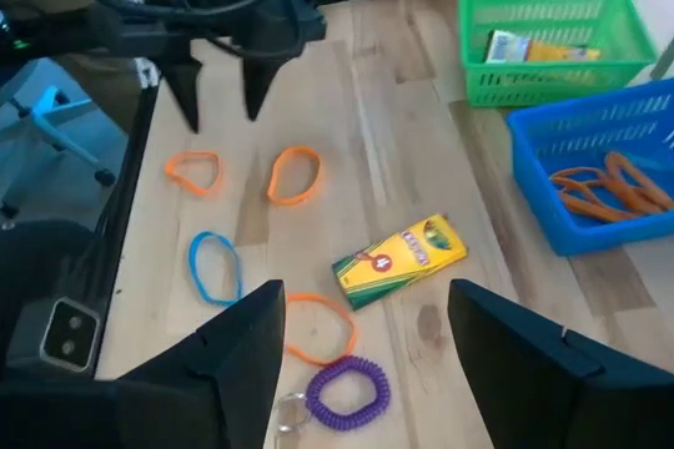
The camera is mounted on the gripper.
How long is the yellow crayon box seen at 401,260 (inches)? Roughly 3.9 inches.
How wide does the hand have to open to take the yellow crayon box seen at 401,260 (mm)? Looks like 39 millimetres.
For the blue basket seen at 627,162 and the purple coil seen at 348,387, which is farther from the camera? The blue basket lies farther out.
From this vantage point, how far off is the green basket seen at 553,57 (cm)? It's roughly 37.0 centimetres from the lens.
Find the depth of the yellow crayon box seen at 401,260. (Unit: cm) I'd say 30.3 centimetres.
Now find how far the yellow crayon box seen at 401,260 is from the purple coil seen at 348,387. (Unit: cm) My estimate is 9.7 centimetres.
